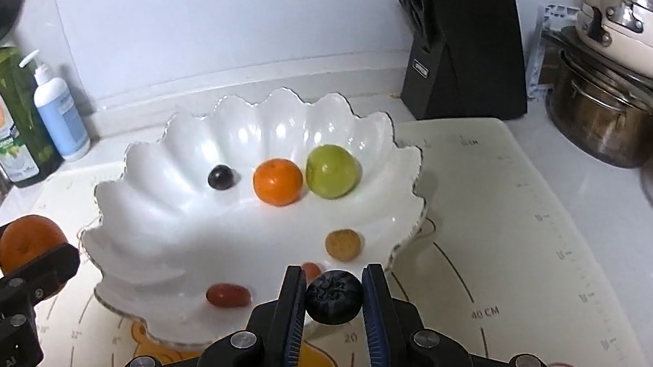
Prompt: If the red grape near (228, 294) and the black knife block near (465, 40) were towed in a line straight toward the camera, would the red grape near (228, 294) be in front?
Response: Yes

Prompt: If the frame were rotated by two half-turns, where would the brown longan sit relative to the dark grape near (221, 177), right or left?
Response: Right

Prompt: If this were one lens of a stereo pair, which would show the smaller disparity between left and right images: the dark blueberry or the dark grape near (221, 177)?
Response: The dark grape

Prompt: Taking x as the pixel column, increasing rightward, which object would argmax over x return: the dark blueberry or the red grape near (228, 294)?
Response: The dark blueberry

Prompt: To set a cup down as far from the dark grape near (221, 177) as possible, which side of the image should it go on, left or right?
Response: Right

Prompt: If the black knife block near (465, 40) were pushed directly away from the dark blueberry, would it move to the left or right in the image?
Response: Right

